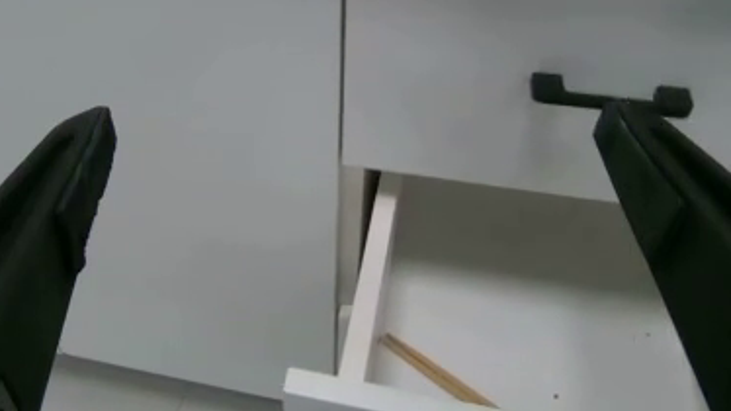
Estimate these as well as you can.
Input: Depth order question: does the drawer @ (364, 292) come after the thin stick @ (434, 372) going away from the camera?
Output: No.
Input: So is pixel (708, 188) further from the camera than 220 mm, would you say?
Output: No.
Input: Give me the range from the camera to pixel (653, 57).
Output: Roughly 43.8 cm.
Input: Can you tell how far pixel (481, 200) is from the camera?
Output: Estimated at 76.2 cm.
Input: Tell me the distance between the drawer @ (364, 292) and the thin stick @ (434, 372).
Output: Straight line: 15.3 cm.
